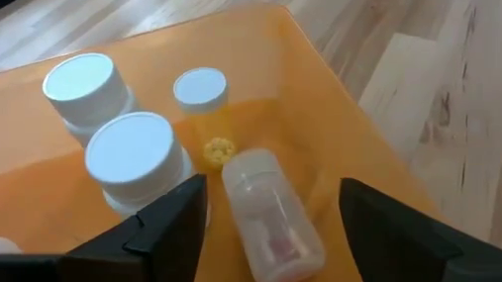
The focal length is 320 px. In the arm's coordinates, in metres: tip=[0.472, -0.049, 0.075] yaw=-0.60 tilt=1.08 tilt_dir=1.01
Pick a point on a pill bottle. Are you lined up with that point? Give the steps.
Pill bottle: at (282, 245)
Going straight down, the gripper lands at: (279, 255)
Error right in the picture: about 0.002 m
Error up in the picture: about 0.005 m
Picture right, in the arm's axes = (cos(yaw), sin(yaw)) = (cos(-0.60), sin(-0.60)) = (0.825, -0.565)
Picture up, in the arm's axes = (-sin(yaw), cos(yaw)) = (0.565, 0.825)
Move = error right * picture right + error up * picture up = 0.002 * (0.825, -0.565) + 0.005 * (0.565, 0.825) = (0.004, 0.003) m
Target = tip + move = (0.472, -0.049) + (0.004, 0.003) = (0.476, -0.046) m
Distance to move = sqrt(0.004^2 + 0.003^2) = 0.005 m
Lined up (within 0.02 m)? 0.005 < 0.02, so yes
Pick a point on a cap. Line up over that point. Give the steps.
Cap: at (201, 87)
Going straight down, the gripper lands at: (279, 255)
Error right in the picture: about -0.037 m
Error up in the picture: about 0.073 m
Picture right, in the arm's axes = (cos(yaw), sin(yaw)) = (cos(-0.60), sin(-0.60)) = (0.825, -0.565)
Picture up, in the arm's axes = (-sin(yaw), cos(yaw)) = (0.565, 0.825)
Move = error right * picture right + error up * picture up = -0.037 * (0.825, -0.565) + 0.073 * (0.565, 0.825) = (0.011, 0.081) m
Target = tip + move = (0.472, -0.049) + (0.011, 0.081) = (0.483, 0.032) m
Distance to move = sqrt(0.011^2 + 0.081^2) = 0.082 m
Lined up already (within 0.02 m)? 0.082 >= 0.02, so no
